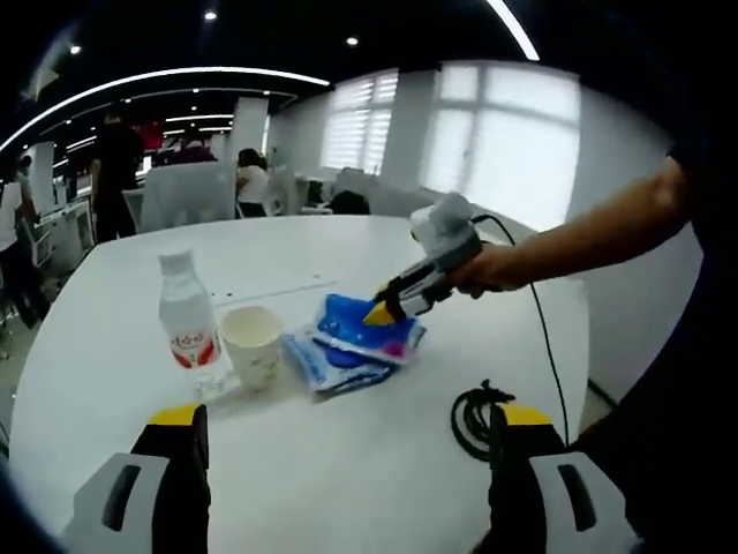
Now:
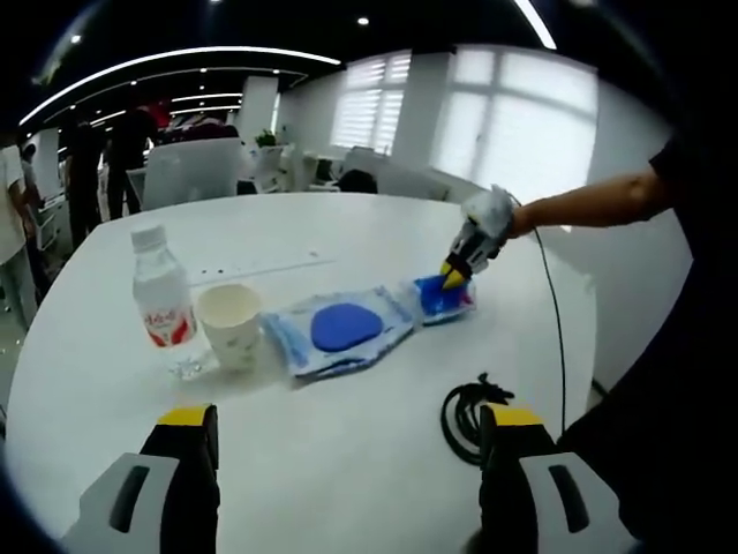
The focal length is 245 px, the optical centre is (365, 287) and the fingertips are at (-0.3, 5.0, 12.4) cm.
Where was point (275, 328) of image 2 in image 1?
[292, 347]
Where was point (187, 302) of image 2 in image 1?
[212, 324]
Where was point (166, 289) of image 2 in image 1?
[192, 310]
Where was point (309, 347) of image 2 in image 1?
[325, 365]
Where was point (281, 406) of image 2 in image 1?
[301, 420]
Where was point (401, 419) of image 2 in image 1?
[416, 425]
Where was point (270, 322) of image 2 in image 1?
[287, 342]
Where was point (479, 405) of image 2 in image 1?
[487, 407]
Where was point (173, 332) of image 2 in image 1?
[200, 353]
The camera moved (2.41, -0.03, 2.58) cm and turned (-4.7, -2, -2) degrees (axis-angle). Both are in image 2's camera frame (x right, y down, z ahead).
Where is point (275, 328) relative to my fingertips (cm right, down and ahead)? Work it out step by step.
In image 1: (292, 347)
Lens distortion: small
Without the rotation = (292, 347) rotated by (4.7, 2, 2) degrees = (301, 323)
Shift in x = 301 − 275 = 26 px
Pixels from centre = 301 − 365 = -64 px
Depth = (focal length × move right − pixels from centre × move ahead) ÷ shift = (245 × 2.41 − (-64) × 2.58) ÷ 26 = (590.45 − (-165.12)) ÷ 26 = 755.57 ÷ 26 = 29.1 cm
Right of the camera ≈ -11.3 cm
Down from the camera ≈ 5.1 cm
Offset = (right, down, depth) − fingertips = (-11.3, 5.1, 29.1) − (-0.3, 5.0, 12.4) = (-11.0, 0.1, 16.7) cm
Between the fingers? no
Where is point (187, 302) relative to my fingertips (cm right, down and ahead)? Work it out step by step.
In image 1: (212, 324)
Lens distortion: too large to triangulate
Depth ≈ 18.4 cm
Right of the camera ≈ -16.6 cm
Down from the camera ≈ 1.4 cm
Offset = (right, down, depth) − fingertips = (-16.6, 1.4, 18.4) − (-0.3, 5.0, 12.4) = (-16.3, -3.6, 6.0) cm
Between the fingers? no
